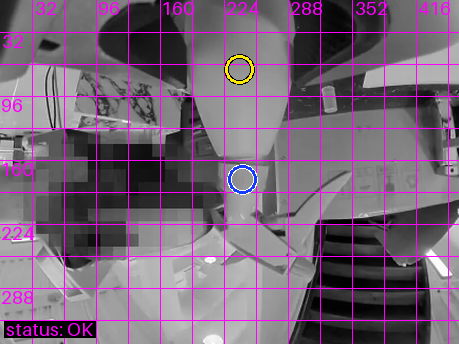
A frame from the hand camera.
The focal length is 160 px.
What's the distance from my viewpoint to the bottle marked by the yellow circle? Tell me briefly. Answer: Depth: 69 millimeters.
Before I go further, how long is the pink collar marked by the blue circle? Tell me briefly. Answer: Estimated 26 millimeters.
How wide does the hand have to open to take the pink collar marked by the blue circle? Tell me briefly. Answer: Looks like 14 millimeters.
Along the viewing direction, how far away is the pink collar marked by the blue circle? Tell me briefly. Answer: Depth: 80 millimeters.
